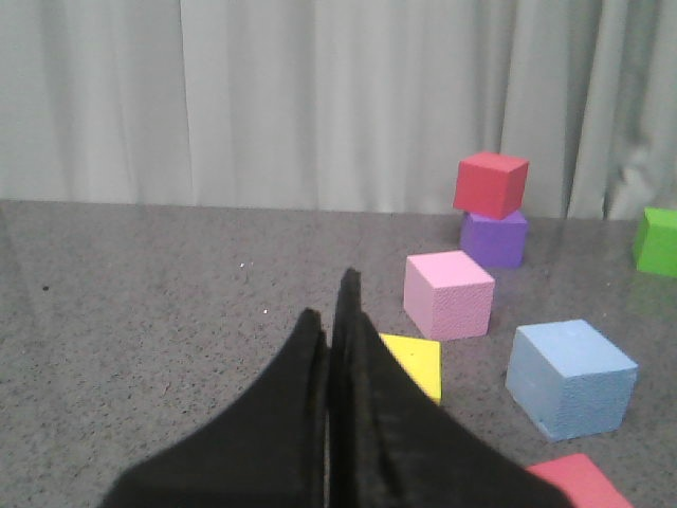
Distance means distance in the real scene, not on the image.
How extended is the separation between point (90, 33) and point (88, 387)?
1.594 ft

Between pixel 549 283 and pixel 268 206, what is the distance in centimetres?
40.6

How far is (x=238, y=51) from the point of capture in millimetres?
690

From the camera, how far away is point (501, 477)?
0.199ft

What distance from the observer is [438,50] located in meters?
0.689

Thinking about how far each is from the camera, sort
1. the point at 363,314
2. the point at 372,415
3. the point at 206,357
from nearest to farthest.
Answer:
the point at 372,415 → the point at 363,314 → the point at 206,357

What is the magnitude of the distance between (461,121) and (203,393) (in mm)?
502

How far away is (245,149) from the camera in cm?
74.4

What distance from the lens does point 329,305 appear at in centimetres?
53.5

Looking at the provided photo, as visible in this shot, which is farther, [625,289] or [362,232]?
[362,232]

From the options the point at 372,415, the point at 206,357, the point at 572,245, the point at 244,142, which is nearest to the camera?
the point at 372,415

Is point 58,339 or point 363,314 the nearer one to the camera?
point 363,314

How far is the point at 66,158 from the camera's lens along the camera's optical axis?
75.7 centimetres

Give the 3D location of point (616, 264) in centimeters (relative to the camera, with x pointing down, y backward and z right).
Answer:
(4.1, -63.9, 33.8)

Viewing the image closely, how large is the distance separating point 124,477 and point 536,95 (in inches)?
28.69

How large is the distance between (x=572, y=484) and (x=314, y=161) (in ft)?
1.816

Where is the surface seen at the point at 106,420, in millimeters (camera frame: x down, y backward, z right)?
(140, -387, -172)

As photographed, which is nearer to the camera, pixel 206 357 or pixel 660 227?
pixel 206 357

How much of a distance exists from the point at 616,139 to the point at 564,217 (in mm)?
129

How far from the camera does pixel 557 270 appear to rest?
24.44 inches

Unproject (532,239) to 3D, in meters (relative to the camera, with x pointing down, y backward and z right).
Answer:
(0.012, -0.698, 0.259)

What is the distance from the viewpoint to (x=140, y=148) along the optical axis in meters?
0.746

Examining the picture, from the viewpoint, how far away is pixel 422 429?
0.238 ft
